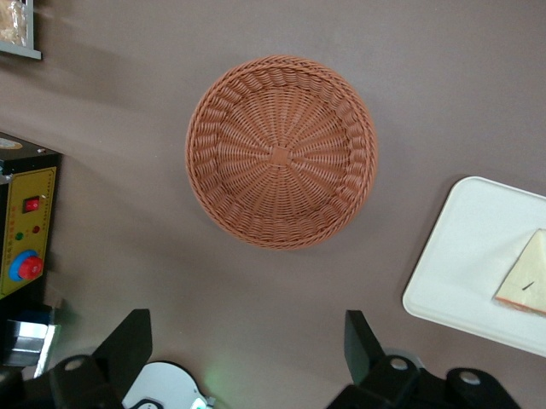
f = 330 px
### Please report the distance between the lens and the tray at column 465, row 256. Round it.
around 56cm

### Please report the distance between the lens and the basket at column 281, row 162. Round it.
around 54cm

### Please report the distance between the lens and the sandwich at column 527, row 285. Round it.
around 56cm

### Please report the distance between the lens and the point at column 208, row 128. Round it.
around 52cm

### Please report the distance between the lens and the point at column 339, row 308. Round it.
around 61cm

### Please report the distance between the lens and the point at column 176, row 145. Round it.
around 57cm

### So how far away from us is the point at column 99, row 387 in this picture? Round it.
around 9cm

